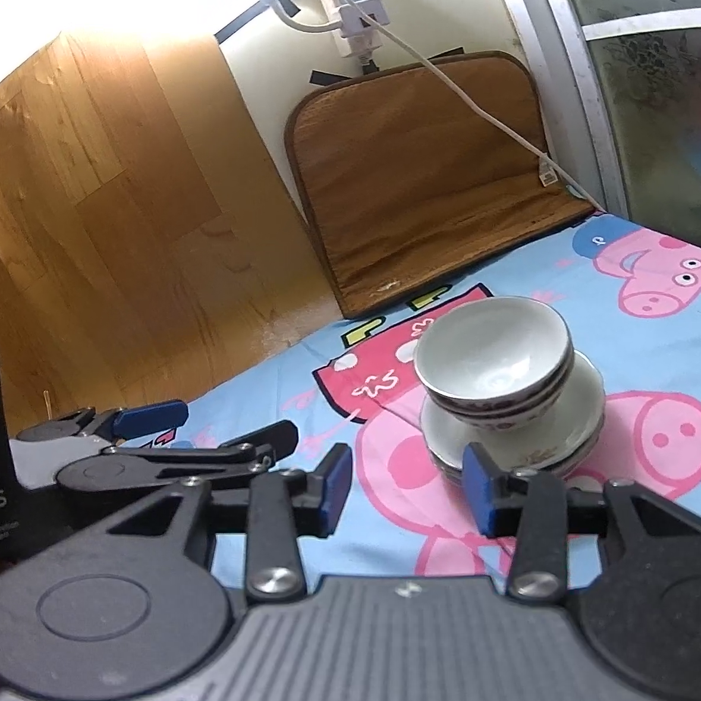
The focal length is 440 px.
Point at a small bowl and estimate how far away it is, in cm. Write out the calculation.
Pixel: (488, 354)
Edge pixels: (424, 386), (563, 319)
Apparent size = √((563 - 424)² + (386 - 319)²) = 154 px
Physical size ≈ 9.2 cm
Distance from the camera = focal length · physical size / apparent size = 440 · 9.2 / 154 = 26.3 cm
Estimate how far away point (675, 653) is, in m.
0.036
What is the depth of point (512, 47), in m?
0.554
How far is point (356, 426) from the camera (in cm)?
36.8
